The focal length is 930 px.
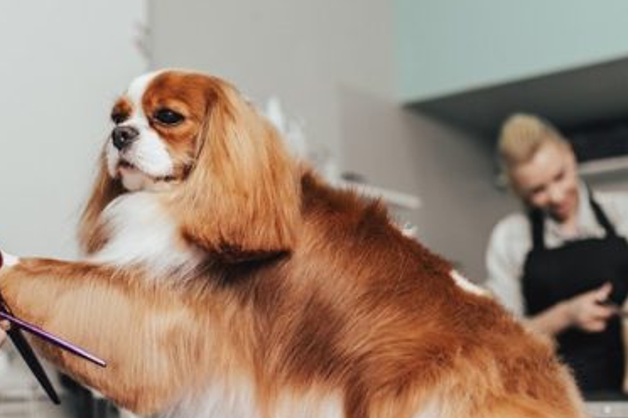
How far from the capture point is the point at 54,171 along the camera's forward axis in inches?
92.9

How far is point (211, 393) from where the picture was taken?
1.16 meters

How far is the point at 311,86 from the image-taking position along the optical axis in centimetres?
346

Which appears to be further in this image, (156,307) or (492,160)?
(492,160)

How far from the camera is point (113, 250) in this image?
1176mm

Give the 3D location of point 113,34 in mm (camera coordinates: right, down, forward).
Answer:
(-565, -494, 2612)

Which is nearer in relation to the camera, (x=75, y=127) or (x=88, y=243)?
(x=88, y=243)

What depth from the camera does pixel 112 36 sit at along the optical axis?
2.61 metres

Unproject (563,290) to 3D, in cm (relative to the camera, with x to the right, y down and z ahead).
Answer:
(80, 26, 302)

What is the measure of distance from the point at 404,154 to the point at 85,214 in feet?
8.91

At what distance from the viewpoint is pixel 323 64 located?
3546mm

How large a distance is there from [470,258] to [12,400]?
2.56 meters

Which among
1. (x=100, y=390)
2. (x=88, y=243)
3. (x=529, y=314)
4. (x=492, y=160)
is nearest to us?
(x=100, y=390)

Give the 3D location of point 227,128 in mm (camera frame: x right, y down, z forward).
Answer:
(-115, -106, 1228)

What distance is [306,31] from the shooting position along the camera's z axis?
3487mm

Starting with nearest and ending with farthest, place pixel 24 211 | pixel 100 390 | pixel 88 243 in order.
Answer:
1. pixel 100 390
2. pixel 88 243
3. pixel 24 211

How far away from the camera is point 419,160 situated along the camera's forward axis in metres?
4.07

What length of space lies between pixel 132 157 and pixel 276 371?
1.16 feet

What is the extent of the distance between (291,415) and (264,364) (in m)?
0.07

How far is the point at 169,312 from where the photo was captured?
1122 mm

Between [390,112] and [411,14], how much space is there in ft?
1.54

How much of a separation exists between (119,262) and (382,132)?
2767 millimetres

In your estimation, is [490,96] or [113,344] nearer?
[113,344]
